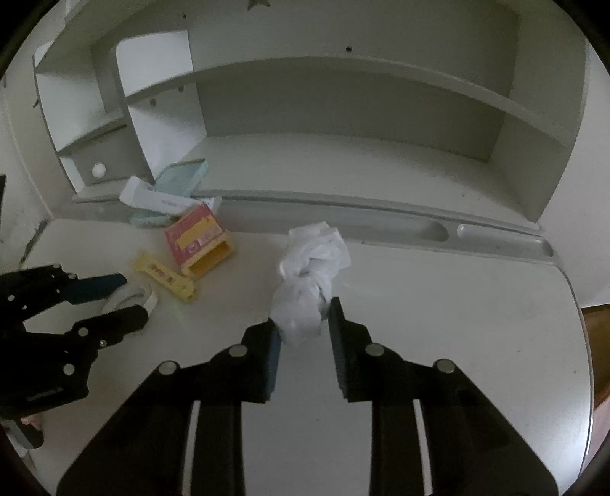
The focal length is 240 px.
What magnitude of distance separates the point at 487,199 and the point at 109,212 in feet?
1.518

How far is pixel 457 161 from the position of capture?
27.0cm

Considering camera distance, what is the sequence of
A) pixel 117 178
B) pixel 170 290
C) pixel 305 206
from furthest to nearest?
pixel 117 178, pixel 305 206, pixel 170 290

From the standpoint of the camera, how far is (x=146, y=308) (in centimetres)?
13.2

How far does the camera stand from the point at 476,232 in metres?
0.181

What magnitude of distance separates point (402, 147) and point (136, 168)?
368mm

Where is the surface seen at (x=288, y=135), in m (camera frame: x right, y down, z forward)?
(-0.026, -0.171, 0.309)

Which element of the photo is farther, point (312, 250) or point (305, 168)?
point (305, 168)

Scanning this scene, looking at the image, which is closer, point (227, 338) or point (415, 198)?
point (227, 338)

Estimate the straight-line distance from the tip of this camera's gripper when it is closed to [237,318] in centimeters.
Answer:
4.4

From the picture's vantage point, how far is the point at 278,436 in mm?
93

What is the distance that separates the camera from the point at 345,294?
0.484ft

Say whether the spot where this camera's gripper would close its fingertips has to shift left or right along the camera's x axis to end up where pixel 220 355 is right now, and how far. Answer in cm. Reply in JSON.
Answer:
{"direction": "left", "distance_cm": 3.2}

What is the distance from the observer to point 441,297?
0.143 m

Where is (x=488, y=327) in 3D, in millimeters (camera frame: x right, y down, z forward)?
(128, 52, 123)

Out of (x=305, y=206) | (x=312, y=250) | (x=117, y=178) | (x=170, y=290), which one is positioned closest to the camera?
(x=312, y=250)

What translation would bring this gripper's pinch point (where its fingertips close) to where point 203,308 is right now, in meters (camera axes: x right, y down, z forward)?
(-0.068, -0.002, 0.012)

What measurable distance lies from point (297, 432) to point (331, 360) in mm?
45

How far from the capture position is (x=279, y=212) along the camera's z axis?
19.9 centimetres

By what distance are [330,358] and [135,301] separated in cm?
14.5

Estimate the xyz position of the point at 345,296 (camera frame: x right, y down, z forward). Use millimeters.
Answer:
(25, 26, 147)

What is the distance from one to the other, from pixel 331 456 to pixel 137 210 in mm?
259

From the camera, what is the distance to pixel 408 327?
0.130 meters

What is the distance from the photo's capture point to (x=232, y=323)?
135 mm

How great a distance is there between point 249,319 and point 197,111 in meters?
0.330

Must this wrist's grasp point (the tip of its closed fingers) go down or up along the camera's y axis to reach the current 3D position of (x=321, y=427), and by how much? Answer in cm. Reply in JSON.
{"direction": "down", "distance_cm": 5.1}

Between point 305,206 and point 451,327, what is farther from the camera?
point 305,206
